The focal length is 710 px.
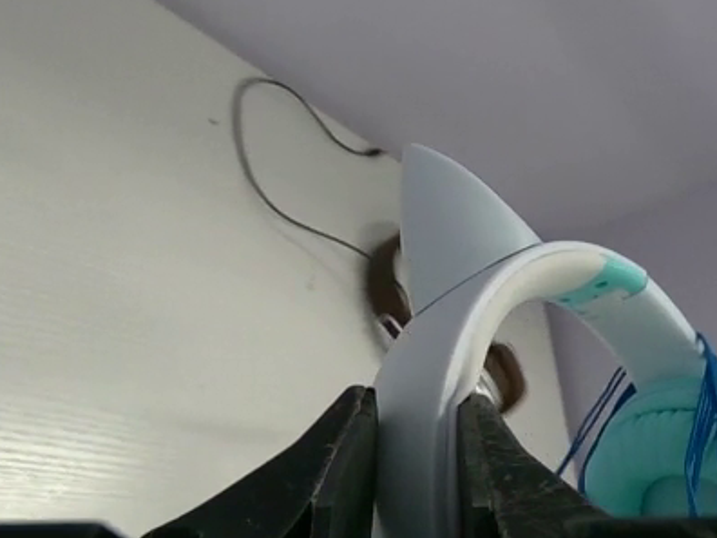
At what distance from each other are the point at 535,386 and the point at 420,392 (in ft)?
2.425

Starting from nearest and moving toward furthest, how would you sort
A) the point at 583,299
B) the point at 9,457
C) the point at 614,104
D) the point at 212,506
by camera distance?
the point at 212,506, the point at 583,299, the point at 9,457, the point at 614,104

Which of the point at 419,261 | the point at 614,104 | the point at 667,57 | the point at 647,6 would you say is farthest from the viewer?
the point at 614,104

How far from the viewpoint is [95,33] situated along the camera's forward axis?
51.5cm

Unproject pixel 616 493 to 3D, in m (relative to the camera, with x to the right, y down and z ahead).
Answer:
(0.086, 0.075, 0.224)

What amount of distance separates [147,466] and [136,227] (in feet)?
0.507

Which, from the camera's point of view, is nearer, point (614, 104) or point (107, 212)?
point (107, 212)

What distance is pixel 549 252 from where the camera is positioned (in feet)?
0.579

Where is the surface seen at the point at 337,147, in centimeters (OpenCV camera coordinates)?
(-1.8, -11.5, 69.5)

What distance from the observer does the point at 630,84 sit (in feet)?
2.261

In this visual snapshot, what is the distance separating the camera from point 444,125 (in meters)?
0.736

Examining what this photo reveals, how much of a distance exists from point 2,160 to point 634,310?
0.361m

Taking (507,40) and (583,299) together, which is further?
(507,40)

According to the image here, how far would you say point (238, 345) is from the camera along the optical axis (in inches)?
19.95

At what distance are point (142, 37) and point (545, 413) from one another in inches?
23.25

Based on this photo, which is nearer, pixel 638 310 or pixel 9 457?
pixel 638 310

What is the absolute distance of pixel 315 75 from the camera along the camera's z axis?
2.176 feet

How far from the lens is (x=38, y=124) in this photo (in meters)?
0.454

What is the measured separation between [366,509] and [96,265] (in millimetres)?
360

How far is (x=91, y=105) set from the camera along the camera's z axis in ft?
1.602

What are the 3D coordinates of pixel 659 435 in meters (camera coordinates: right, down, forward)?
(0.095, 0.052, 0.211)

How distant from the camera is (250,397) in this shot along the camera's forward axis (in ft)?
1.631

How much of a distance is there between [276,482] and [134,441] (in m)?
0.353
